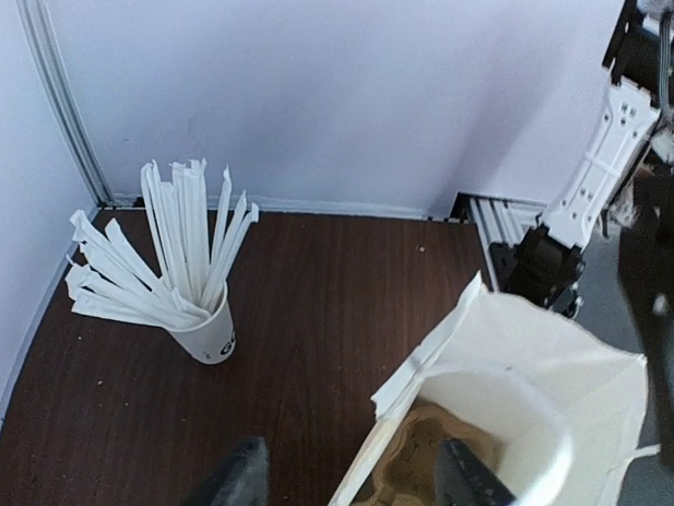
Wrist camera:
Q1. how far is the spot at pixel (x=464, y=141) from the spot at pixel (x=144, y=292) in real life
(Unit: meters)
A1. My estimate is 0.511 m.

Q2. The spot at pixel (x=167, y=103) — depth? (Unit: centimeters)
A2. The camera is 52.0 cm from the spot at pixel (x=167, y=103).

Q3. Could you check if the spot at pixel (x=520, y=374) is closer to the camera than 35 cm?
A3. Yep

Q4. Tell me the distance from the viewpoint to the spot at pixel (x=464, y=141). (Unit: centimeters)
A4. Looks like 56.0 cm.

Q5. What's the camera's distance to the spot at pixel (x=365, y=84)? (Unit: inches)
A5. It's about 19.5 in away.

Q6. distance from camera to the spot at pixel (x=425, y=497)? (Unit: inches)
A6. The camera is 11.3 in from the spot at pixel (x=425, y=497).

